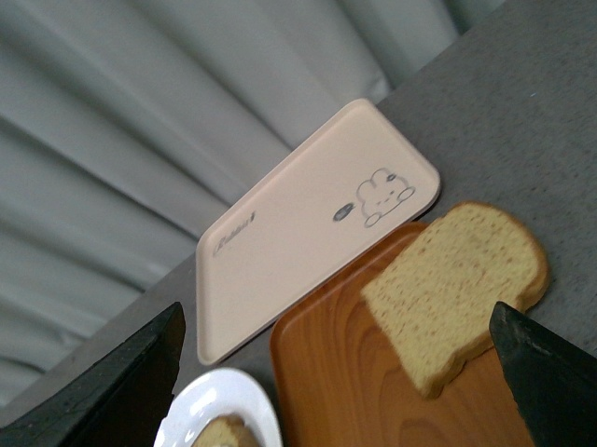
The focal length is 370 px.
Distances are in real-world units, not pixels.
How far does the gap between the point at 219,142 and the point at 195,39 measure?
14.1 centimetres

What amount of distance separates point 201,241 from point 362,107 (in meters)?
0.348

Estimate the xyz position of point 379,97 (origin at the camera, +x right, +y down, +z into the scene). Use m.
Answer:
(0.120, -0.196, 0.556)

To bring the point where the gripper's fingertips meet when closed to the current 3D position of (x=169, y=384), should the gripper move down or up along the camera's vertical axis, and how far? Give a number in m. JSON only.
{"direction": "down", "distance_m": 0.017}

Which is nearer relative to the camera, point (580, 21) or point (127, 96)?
point (580, 21)

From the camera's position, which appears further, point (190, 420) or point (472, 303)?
point (190, 420)

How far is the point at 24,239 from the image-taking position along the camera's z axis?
629mm

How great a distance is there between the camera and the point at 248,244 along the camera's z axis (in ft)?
1.878

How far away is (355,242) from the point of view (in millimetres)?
429

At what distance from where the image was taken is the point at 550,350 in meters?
0.077

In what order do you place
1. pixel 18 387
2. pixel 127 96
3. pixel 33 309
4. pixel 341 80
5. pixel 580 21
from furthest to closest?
pixel 18 387 > pixel 33 309 > pixel 341 80 > pixel 127 96 > pixel 580 21

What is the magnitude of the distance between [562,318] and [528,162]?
0.490 feet

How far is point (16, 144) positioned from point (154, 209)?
200 millimetres

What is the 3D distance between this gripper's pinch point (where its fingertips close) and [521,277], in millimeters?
219

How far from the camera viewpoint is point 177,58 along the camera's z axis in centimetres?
47.1

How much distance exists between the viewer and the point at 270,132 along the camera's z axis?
574 mm

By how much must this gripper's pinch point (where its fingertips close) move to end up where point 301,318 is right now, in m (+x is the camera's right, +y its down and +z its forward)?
(-0.005, 0.082, 0.322)

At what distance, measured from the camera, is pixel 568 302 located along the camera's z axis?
0.265 meters

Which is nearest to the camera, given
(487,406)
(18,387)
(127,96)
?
(487,406)

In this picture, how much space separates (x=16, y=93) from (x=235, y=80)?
26.9 centimetres

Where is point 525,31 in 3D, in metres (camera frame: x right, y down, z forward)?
(0.261, -0.227, 0.424)

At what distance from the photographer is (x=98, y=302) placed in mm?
732

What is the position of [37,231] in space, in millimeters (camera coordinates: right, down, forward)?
(-445, 7, 626)

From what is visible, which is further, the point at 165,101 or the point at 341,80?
the point at 341,80

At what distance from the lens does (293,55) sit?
19.73 inches

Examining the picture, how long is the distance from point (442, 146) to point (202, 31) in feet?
1.075

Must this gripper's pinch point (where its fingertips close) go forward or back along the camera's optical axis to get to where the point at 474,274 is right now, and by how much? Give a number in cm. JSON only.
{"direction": "forward", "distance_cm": 18.6}
